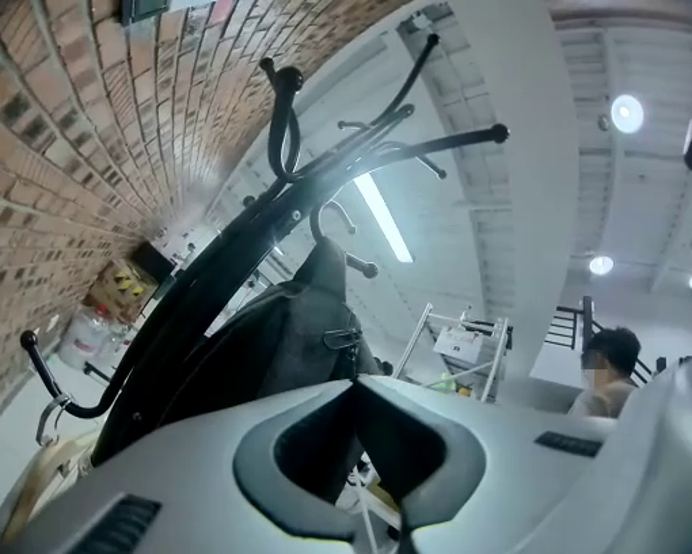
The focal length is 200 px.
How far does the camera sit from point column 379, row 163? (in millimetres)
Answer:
Close to 213 mm.
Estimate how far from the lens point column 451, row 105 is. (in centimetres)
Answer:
Roughly 107.6 cm.
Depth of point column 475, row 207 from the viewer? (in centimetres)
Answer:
The depth is 139.6 cm.
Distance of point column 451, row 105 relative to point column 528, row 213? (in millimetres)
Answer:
I'd say 904 mm.
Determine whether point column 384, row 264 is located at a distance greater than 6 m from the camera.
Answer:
No.
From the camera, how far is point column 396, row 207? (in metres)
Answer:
The depth is 2.116 m.
